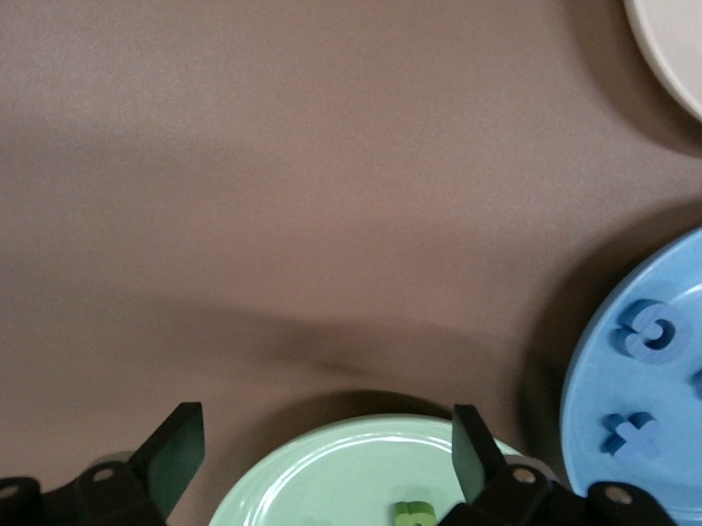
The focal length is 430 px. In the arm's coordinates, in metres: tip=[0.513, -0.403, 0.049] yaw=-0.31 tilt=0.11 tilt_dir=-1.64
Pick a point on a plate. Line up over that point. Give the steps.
Plate: at (666, 26)
Going straight down, the gripper lands at: (331, 365)
Gap right in the picture ≈ 0.143 m
Gap up in the picture ≈ 0.155 m
Picture right, in the arm's axes = (cos(yaw), sin(yaw)) = (cos(-0.31), sin(-0.31)) = (0.952, -0.305)
Picture up, in the arm's axes = (-sin(yaw), cos(yaw)) = (0.305, 0.952)
Move = gap right × picture right + gap up × picture up = 0.143 × (0.952, -0.305) + 0.155 × (0.305, 0.952) = (0.183, 0.104) m
Target = tip + move = (0.513, -0.403) + (0.183, 0.104) = (0.696, -0.299) m
Distance to move = √(0.183² + 0.104²) = 0.210 m
Lined up to begin with (within 0.02 m)? 0.210 ≥ 0.02, so no
